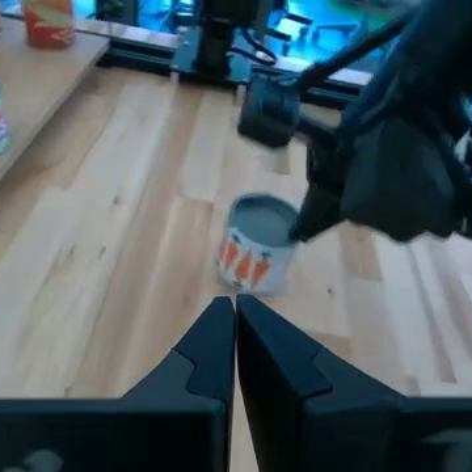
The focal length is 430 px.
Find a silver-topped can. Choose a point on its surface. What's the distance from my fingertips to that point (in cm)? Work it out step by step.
Where the fingertips would meet: pixel (233, 314), depth ≈ 11.0 cm
Silver-topped can: pixel (256, 253), depth ≈ 34.7 cm
Ahead = object depth − fingertip depth = 34.7 − 11.0 = 23.7 cm
Right of the fingertips ≈ 4.0 cm
Down from the fingertips ≈ -0.8 cm
Distance = √(ahead² + right² + down²) = √(23.7² + 4.0² + (-0.8)²) = 24.0 cm
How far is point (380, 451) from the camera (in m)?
0.039
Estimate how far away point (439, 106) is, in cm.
23.7
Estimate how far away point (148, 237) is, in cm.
41.7
